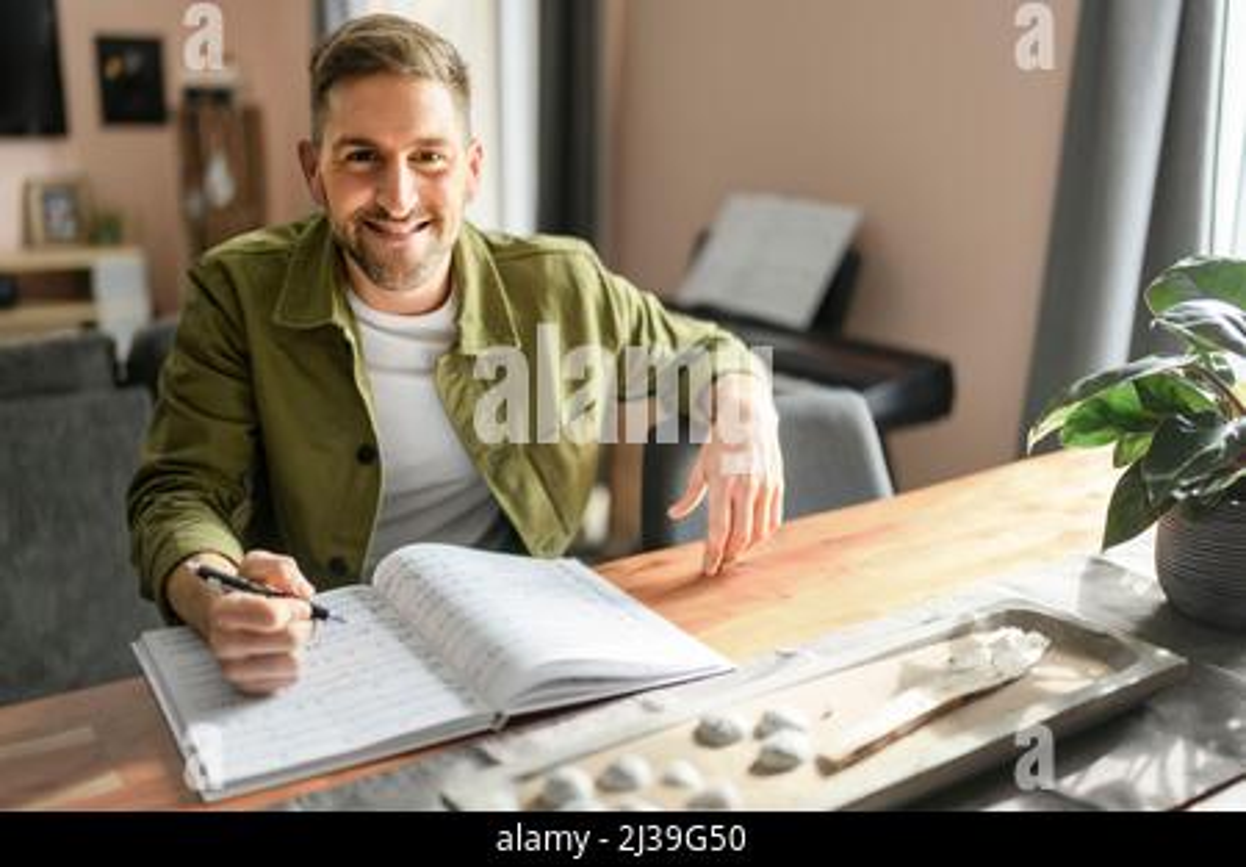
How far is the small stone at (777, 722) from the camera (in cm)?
82.6
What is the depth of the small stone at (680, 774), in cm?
76.5
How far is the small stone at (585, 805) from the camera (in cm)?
74.0
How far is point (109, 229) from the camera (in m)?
4.268
